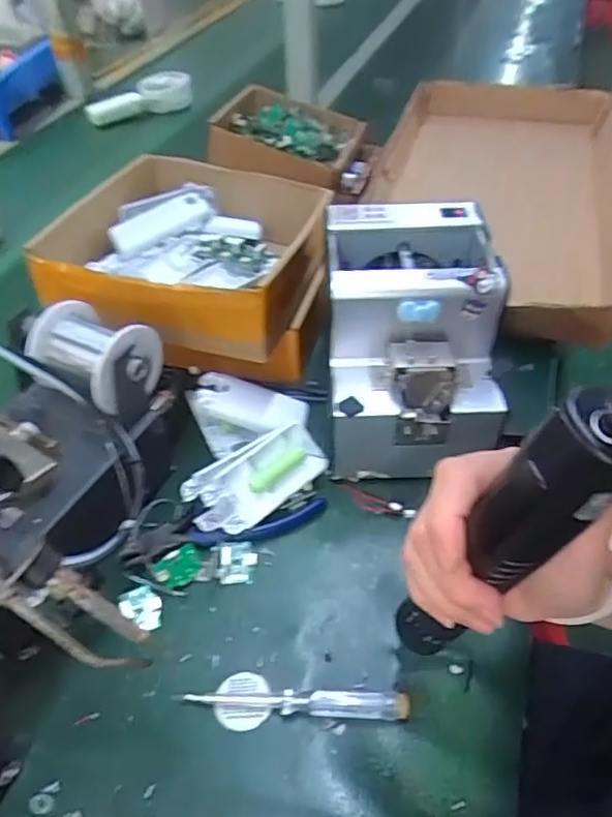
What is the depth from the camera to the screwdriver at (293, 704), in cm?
36.3
